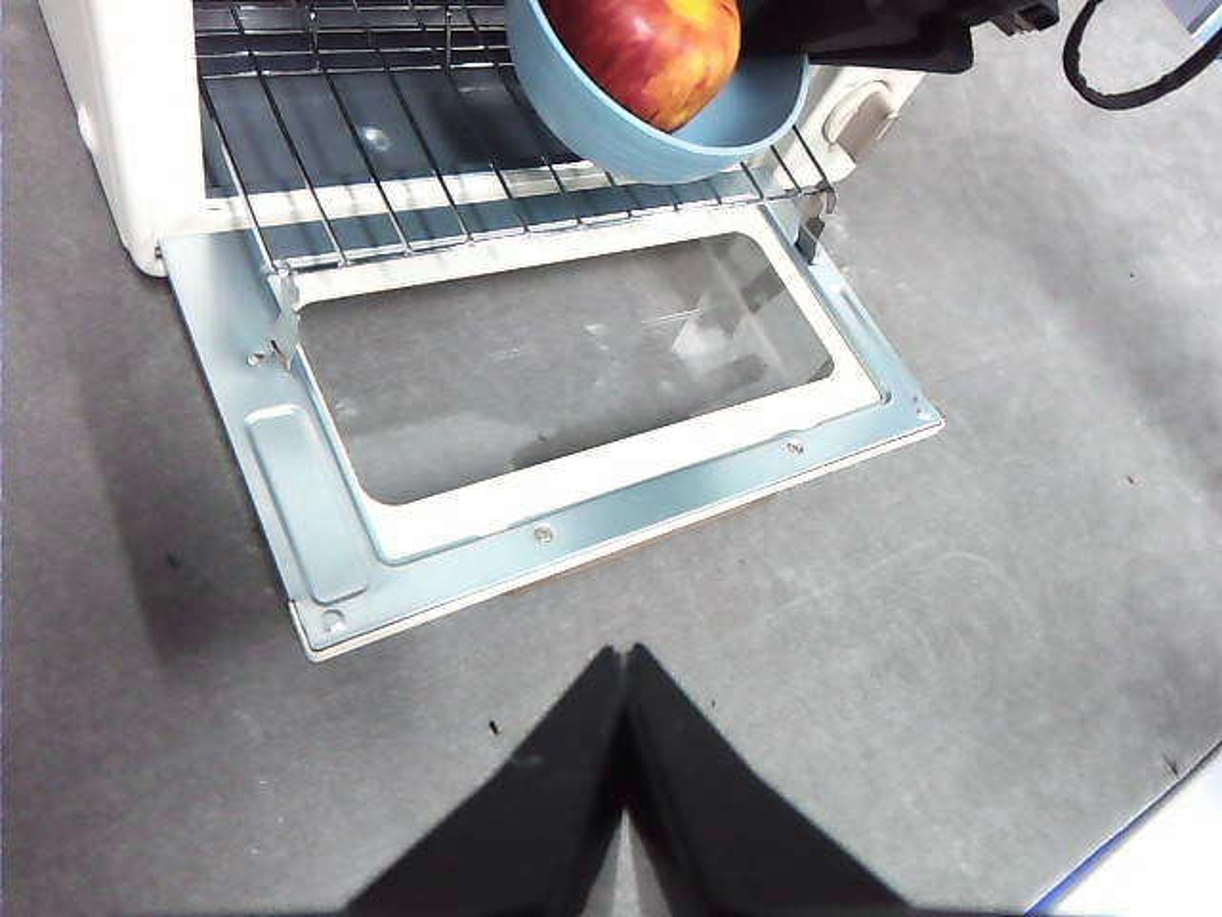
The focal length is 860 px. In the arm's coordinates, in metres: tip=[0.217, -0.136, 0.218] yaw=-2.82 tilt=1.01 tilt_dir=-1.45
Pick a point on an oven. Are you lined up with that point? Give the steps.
Oven: pixel (499, 362)
Spot straight below the gripper: (441, 900)
Offset right in the picture ≈ -0.003 m
Offset up in the picture ≈ 0.215 m
Picture right, in the arm's axes = (cos(yaw), sin(yaw)) = (cos(-2.82), sin(-2.82)) = (-0.949, -0.316)
Picture up, in the arm's axes = (-sin(yaw), cos(yaw)) = (0.316, -0.949)
Move = offset right × picture right + offset up × picture up = -0.003 × (-0.949, -0.316) + 0.215 × (0.316, -0.949) = (0.071, -0.203) m
Goal = tip + move = (0.217, -0.136) + (0.071, -0.203) = (0.288, -0.339) m
Distance to move = √(0.071² + (-0.203)²) = 0.215 m
Lined up (within 0.02 m)? 0.215 ≥ 0.02, so no
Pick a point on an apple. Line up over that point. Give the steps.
Apple: pixel (659, 56)
Spot straight below the gripper: (441, 900)
Offset right in the picture ≈ 0.024 m
Offset up in the picture ≈ 0.240 m
Picture right, in the arm's axes = (cos(yaw), sin(yaw)) = (cos(-2.82), sin(-2.82)) = (-0.949, -0.316)
Picture up, in the arm's axes = (-sin(yaw), cos(yaw)) = (0.316, -0.949)
Move = offset right × picture right + offset up × picture up = 0.024 × (-0.949, -0.316) + 0.240 × (0.316, -0.949) = (0.053, -0.235) m
Goal = tip + move = (0.217, -0.136) + (0.053, -0.235) = (0.270, -0.371) m
Distance to move = √(0.053² + (-0.235)²) = 0.241 m
Lined up to begin with (within 0.02 m)? 0.241 ≥ 0.02, so no
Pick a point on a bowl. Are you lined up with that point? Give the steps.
Bowl: pixel (757, 106)
Spot straight below the gripper: (441, 900)
Offset right in the picture ≈ 0.074 m
Offset up in the picture ≈ 0.266 m
Picture right, in the arm's axes = (cos(yaw), sin(yaw)) = (cos(-2.82), sin(-2.82)) = (-0.949, -0.316)
Picture up, in the arm's axes = (-sin(yaw), cos(yaw)) = (0.316, -0.949)
Move = offset right × picture right + offset up × picture up = 0.074 × (-0.949, -0.316) + 0.266 × (0.316, -0.949) = (0.014, -0.276) m
Goal = tip + move = (0.217, -0.136) + (0.014, -0.276) = (0.231, -0.412) m
Distance to move = √(0.014² + (-0.276)²) = 0.276 m
Lined up (within 0.02 m)? 0.276 ≥ 0.02, so no
